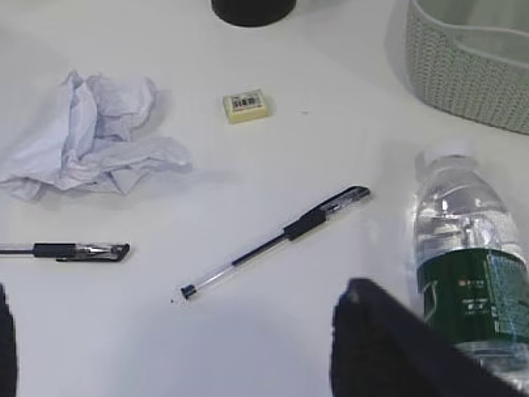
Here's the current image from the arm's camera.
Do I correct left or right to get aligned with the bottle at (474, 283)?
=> right
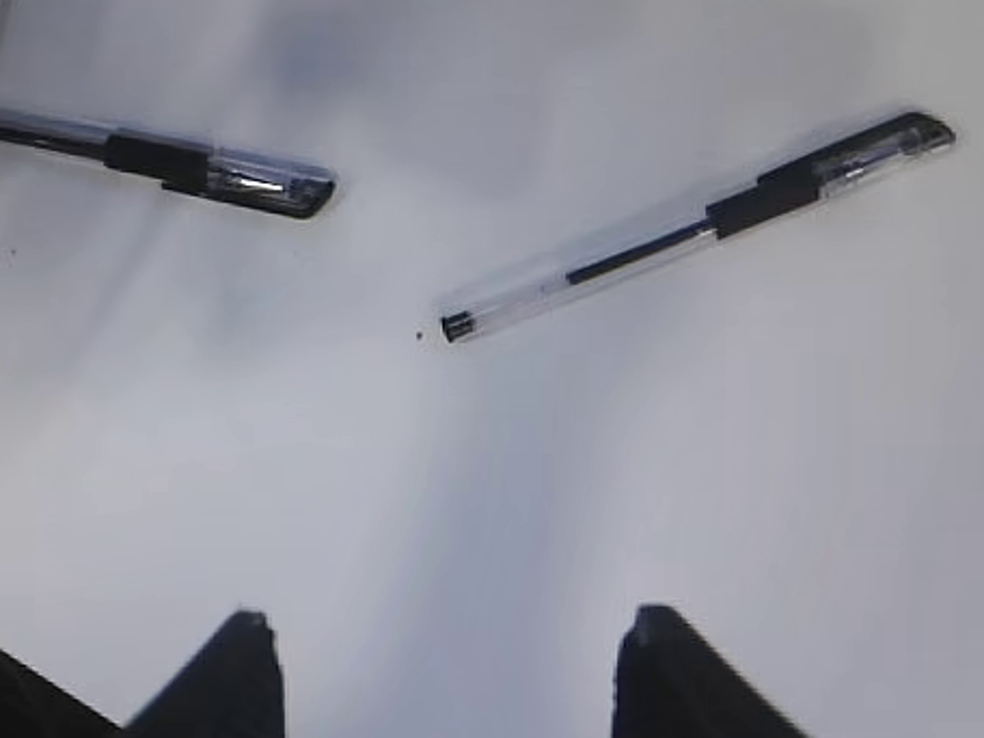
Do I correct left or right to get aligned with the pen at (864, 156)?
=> right
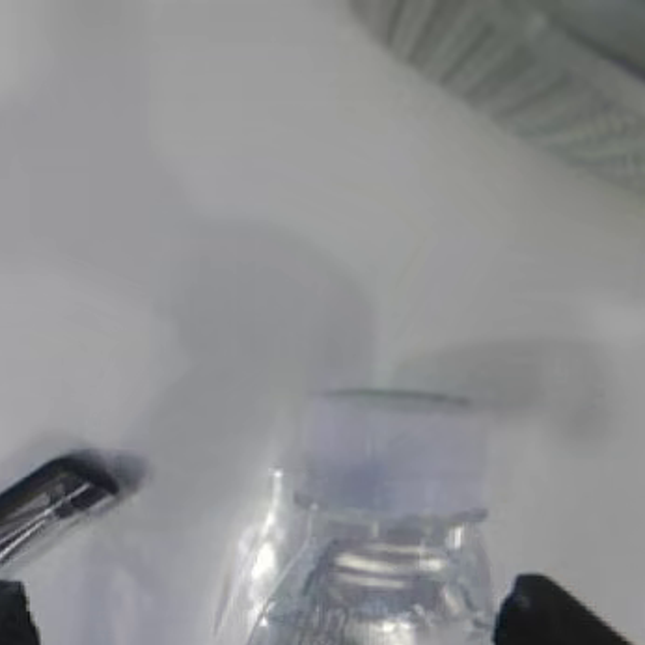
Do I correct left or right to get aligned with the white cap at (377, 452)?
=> right
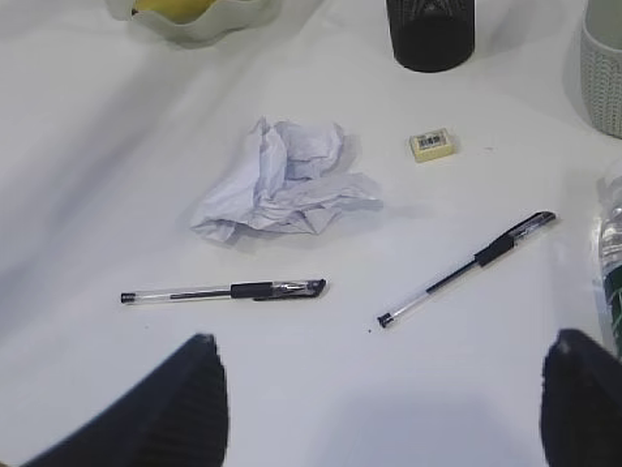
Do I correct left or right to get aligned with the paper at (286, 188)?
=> left
